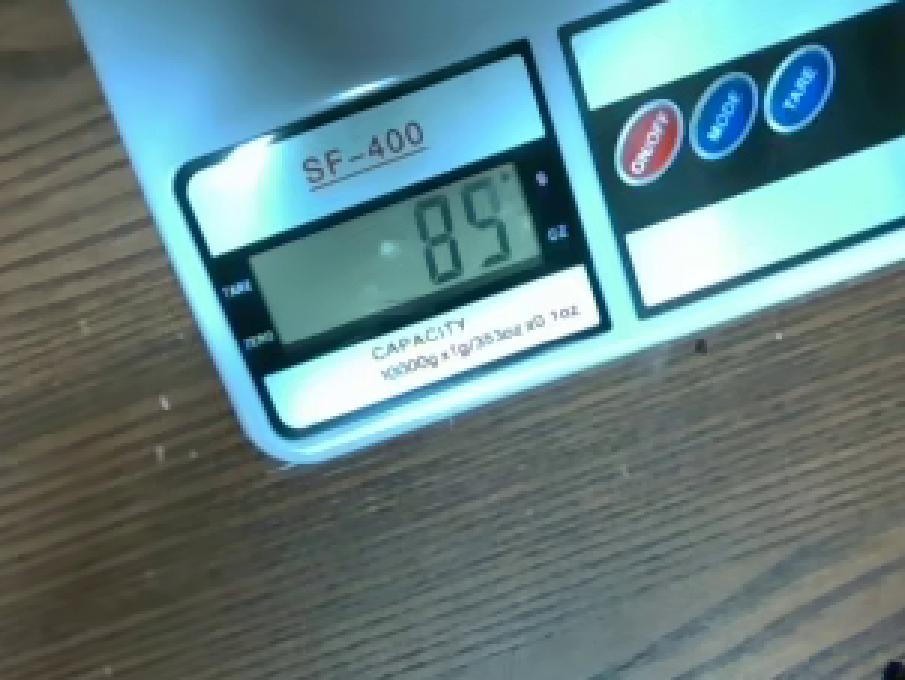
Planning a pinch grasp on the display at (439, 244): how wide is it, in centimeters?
Roughly 1.8cm

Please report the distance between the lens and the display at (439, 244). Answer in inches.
Roughly 7.1in

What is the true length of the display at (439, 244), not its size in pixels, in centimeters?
Roughly 5.2cm

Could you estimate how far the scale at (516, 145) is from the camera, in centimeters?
Roughly 17.7cm

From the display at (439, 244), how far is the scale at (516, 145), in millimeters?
Roughly 23mm

